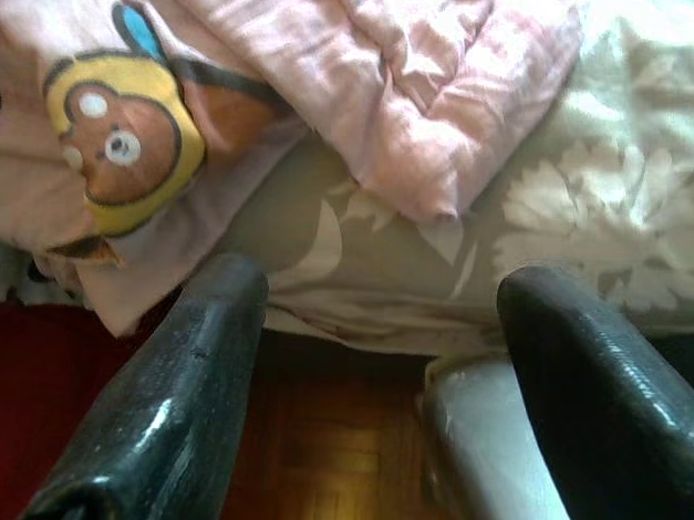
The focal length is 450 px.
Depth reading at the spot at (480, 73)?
It's roughly 20.4 centimetres from the lens.
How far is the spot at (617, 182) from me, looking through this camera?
Roughly 21.4 centimetres from the viewpoint.
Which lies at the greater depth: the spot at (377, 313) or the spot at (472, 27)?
The more distant is the spot at (377, 313).
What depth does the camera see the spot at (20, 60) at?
About 18.1 centimetres from the camera.
